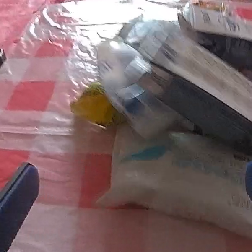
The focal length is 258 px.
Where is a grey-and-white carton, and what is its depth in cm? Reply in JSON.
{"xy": [213, 94], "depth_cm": 18.2}
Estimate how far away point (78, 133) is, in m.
0.25
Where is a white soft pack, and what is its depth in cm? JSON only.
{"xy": [187, 186], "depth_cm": 16.5}
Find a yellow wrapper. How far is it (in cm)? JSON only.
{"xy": [94, 108], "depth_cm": 23.8}
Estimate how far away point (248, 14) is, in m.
0.45
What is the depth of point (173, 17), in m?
0.44
